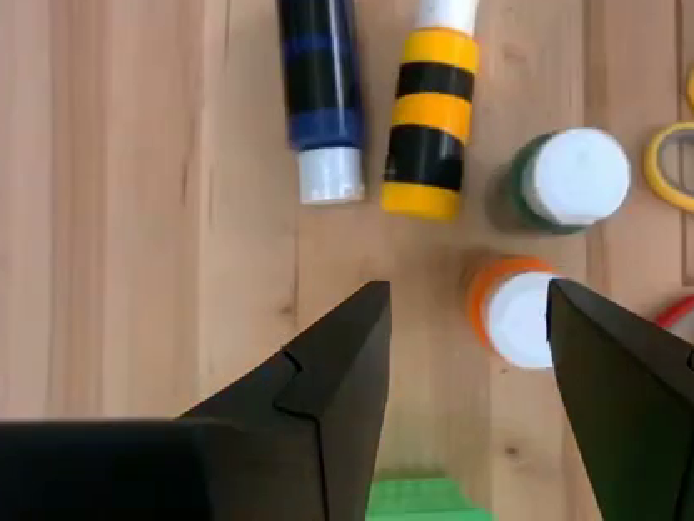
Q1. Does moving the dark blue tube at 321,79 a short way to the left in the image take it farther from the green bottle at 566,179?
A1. yes

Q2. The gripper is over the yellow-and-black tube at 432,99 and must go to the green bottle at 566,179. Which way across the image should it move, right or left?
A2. right

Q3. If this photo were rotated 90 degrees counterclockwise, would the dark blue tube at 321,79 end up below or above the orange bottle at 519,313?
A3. below

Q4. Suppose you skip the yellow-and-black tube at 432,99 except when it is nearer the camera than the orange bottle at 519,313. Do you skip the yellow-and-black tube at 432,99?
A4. yes

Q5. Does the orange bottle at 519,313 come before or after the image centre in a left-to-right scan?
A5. after

